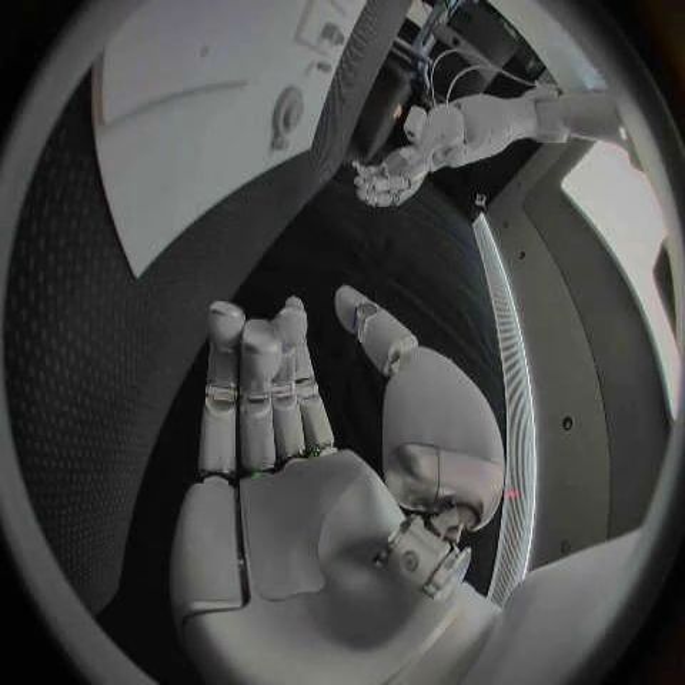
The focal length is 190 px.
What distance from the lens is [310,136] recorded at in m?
0.28

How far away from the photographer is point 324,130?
313 mm
